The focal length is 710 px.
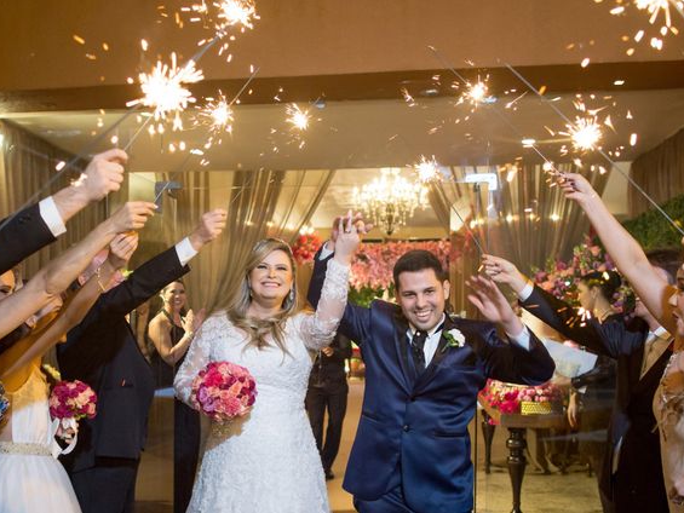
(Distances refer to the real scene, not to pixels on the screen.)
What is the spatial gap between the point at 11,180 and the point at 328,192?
8.97ft

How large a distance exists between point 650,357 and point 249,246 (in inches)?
80.5

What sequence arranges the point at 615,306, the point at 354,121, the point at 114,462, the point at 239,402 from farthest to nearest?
the point at 354,121
the point at 615,306
the point at 114,462
the point at 239,402

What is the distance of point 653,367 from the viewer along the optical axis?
2.90m

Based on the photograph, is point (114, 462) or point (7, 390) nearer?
point (7, 390)

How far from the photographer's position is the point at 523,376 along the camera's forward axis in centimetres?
277

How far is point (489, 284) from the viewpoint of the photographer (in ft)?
9.11

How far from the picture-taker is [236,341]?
2.88 meters

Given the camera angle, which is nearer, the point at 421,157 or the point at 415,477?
the point at 415,477

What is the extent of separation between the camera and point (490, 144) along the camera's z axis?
4.07m

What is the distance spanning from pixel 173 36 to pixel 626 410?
11.8ft

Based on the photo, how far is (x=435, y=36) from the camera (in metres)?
4.49

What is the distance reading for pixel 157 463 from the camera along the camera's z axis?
176 inches

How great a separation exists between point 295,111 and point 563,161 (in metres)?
1.95

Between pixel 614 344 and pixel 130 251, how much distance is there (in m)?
2.14

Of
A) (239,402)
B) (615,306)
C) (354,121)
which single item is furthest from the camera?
(354,121)

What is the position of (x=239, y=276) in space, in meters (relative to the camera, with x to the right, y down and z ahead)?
(-0.51, 0.10, 3.55)

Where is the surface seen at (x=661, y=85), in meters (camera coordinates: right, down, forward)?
(2.11, -1.13, 4.62)

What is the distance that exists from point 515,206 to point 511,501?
5.91 feet

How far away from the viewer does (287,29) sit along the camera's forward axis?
4629 millimetres

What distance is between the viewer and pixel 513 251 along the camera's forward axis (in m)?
4.22

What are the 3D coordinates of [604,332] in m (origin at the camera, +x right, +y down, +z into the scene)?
(1.19, 0.34, 3.19)

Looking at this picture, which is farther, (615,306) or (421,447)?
(615,306)
